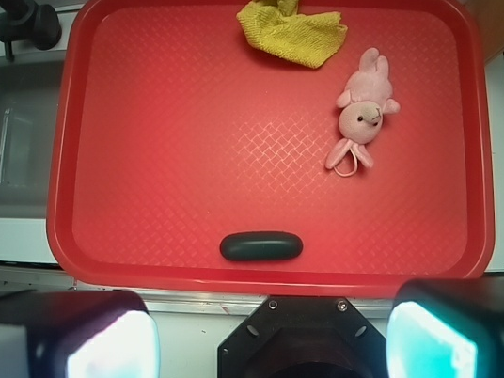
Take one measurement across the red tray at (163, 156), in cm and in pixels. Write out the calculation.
True size: about 42.2 cm
Edges: (56, 131), (488, 143)
Apparent size = sqrt((488 - 56)^2 + (143 - 131)^2) = 432 px
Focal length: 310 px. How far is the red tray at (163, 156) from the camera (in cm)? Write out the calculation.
Distance = focal length * true size / apparent size = 310 * 42.2 / 432 = 30.3 cm
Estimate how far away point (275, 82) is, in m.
0.311
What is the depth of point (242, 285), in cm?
27.7
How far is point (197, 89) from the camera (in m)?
0.312
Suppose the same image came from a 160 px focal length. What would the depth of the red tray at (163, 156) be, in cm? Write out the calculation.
Distance = focal length * true size / apparent size = 160 * 42.2 / 432 = 15.6 cm
